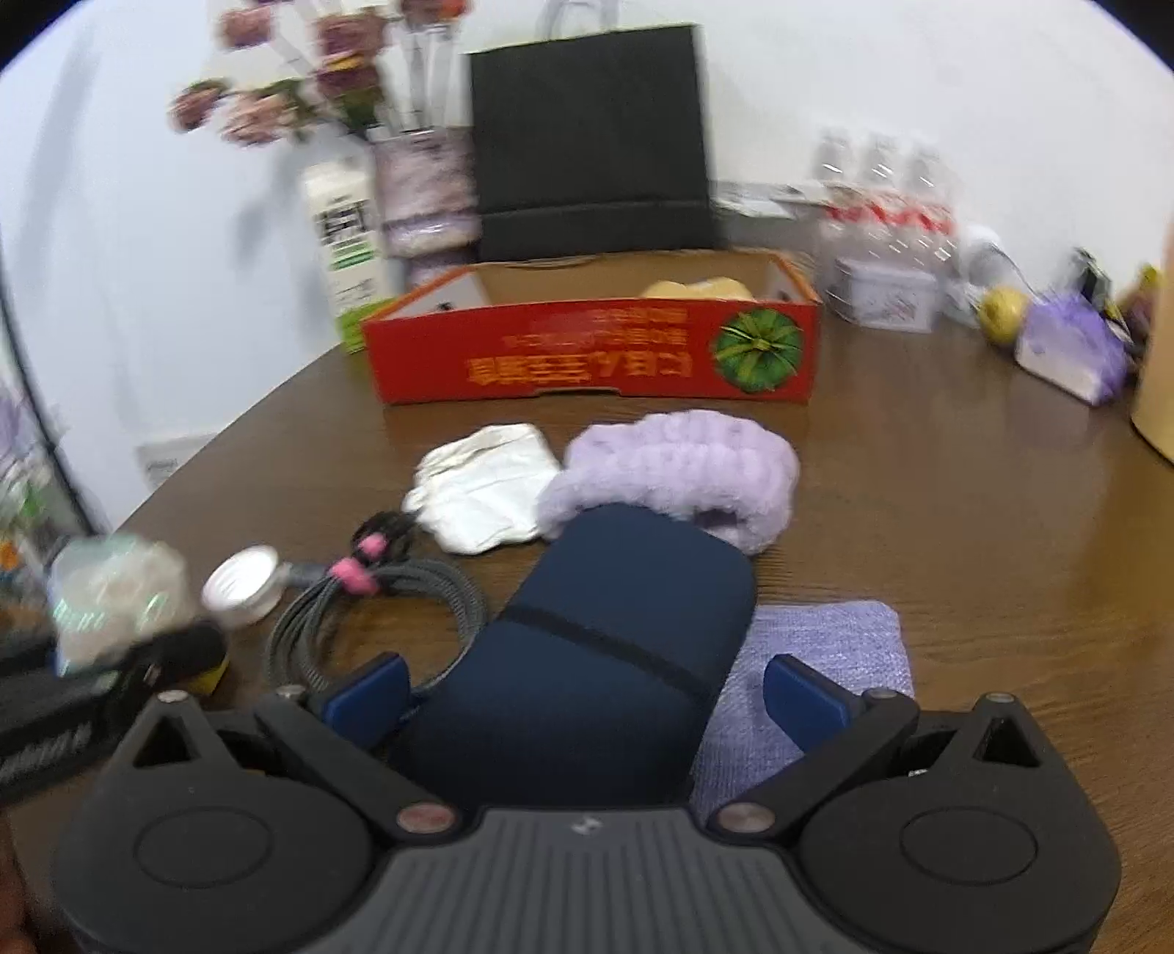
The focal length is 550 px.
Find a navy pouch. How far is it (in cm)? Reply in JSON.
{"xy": [610, 661], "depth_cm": 14.3}
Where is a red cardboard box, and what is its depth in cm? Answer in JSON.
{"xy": [595, 360], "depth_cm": 35.0}
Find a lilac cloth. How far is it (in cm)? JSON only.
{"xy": [854, 638], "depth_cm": 17.1}
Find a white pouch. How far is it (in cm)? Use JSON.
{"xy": [485, 496], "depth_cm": 25.8}
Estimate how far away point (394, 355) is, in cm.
37.1
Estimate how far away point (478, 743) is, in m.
0.125
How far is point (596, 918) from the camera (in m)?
0.041
